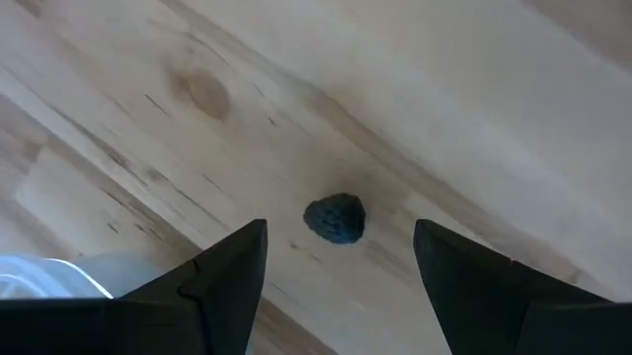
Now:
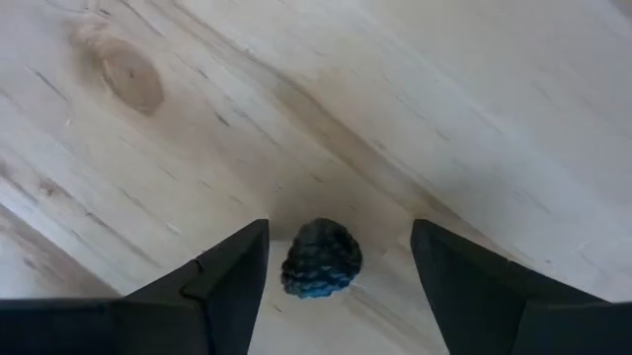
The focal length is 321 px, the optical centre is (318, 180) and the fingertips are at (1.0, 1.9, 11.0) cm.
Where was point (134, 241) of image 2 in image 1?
[211, 210]
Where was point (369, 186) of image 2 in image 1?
[379, 165]
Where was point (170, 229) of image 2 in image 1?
[236, 201]
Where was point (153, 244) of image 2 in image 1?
[225, 213]
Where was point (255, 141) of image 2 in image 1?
[296, 137]
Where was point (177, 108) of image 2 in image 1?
[239, 115]
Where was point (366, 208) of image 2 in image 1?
[378, 181]
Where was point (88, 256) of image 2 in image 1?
[180, 222]
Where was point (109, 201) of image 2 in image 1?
[193, 183]
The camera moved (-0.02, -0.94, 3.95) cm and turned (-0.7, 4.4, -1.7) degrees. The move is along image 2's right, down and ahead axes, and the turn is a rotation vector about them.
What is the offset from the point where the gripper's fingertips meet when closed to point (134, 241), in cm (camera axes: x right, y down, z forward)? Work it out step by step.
Match in image 1: (211, 210)
Lens distortion: small
Without the rotation = (211, 210) rotated by (0.7, -4.4, 1.7) degrees = (182, 203)
Parallax in x = 182 - 134 = 48 px
Pixels from centre = 182 - 318 = -136 px
Depth = (focal length * move right - pixels from centre * move ahead) / parallax = (321 * (-0.02) - (-136) * 3.95) / 48 = (-6.42 - (-537.2)) / 48 = 530.78 / 48 = 11.1 cm
Right of the camera = (x - centre x) * depth / focal length = (134 - 318) * 11.1 / 321 = -6.4 cm
Down from the camera = (y - centre y) * depth / focal length = (241 - 180) * 11.1 / 321 = 2.1 cm
Offset = (right, down, depth) - fingertips = (-6.4, 2.1, 11.1) - (1.0, 1.9, 11.0) = (-7.4, 0.2, 0.1) cm
Between the fingers? no
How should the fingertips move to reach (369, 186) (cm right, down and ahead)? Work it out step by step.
Match in image 1: (379, 165)
Lens distortion: small
Without the rotation = (379, 165) rotated by (0.7, -4.4, 1.7) degrees = (354, 163)
Parallax in y = 163 - 186 = -23 px
Pixels from centre = 163 - 180 = -17 px
Depth = (focal length * move down - pixels from centre * move ahead) / parallax = (321 * (-0.94) - (-17) * 3.95) / (-23) = (-301.74 - (-67.15)) / (-23) = -234.59 / (-23) = 10.2 cm
Right of the camera = (x - centre x) * depth / focal length = (369 - 318) * 10.2 / 321 = 1.6 cm
Down from the camera = (y - centre y) * depth / focal length = (186 - 180) * 10.2 / 321 = 0.2 cm
Offset = (right, down, depth) - fingertips = (1.6, 0.2, 10.2) - (1.0, 1.9, 11.0) = (0.6, -1.7, -0.8) cm
Between the fingers? no
